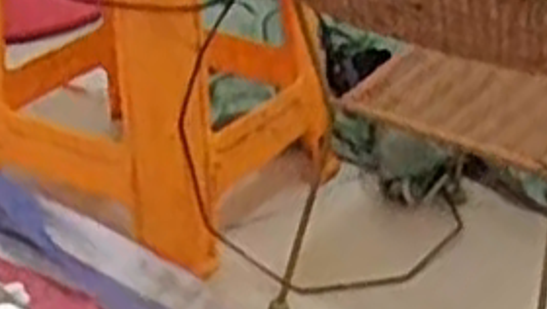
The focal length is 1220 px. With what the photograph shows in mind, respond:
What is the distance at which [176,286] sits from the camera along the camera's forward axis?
1404 millimetres

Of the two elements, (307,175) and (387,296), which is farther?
(307,175)

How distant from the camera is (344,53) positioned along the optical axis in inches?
73.06

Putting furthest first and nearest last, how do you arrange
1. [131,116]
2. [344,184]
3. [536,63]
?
[344,184], [131,116], [536,63]

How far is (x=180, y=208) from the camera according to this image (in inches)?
55.43

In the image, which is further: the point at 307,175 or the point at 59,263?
the point at 307,175

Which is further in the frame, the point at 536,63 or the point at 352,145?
the point at 352,145

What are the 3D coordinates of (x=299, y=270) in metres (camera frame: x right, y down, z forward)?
(0.031, 0.136, 1.432)

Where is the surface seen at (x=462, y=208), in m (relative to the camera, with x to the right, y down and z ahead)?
(0.250, 0.072, 1.608)

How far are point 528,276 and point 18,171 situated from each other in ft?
2.081

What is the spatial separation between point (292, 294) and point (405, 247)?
177mm

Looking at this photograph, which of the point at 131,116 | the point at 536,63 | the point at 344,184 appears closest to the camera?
the point at 536,63

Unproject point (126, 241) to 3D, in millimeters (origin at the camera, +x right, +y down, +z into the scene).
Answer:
(-172, 102, 1439)

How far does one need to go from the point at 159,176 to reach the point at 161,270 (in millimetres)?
109

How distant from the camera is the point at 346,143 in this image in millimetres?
1711

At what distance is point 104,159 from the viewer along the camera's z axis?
1.431 m

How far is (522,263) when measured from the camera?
152.3 cm

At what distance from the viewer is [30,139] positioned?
1476 mm

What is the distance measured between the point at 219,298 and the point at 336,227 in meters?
0.188

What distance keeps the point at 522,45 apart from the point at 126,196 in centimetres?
56.6

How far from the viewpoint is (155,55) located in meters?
1.345

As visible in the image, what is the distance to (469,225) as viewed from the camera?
1.575 m

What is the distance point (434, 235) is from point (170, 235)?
1.131 ft
